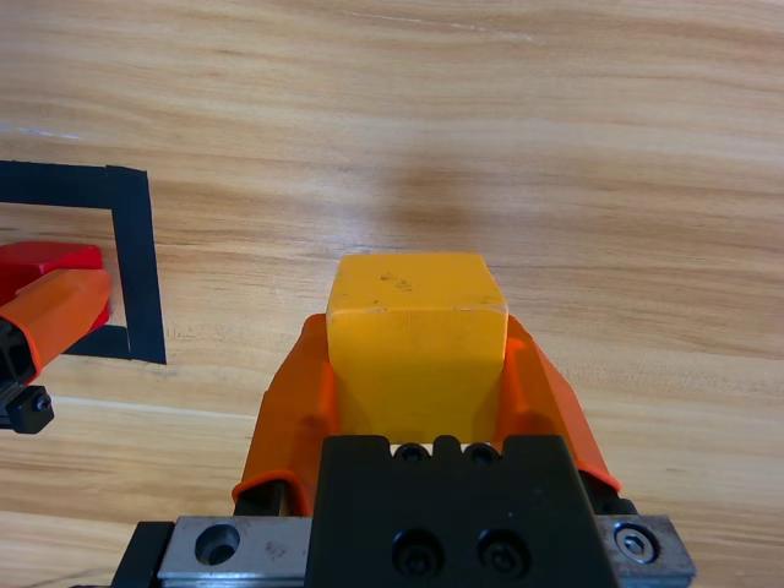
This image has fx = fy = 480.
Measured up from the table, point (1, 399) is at 9.1 cm.
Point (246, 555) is 17.0 cm above the table.
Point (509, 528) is 17.0 cm above the table.
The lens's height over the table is 22.2 cm.
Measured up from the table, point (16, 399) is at 8.8 cm.
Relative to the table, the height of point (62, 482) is 0.0 cm.
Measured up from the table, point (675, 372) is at 0.0 cm.
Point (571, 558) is 17.4 cm above the table.
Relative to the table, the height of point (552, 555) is 17.4 cm.
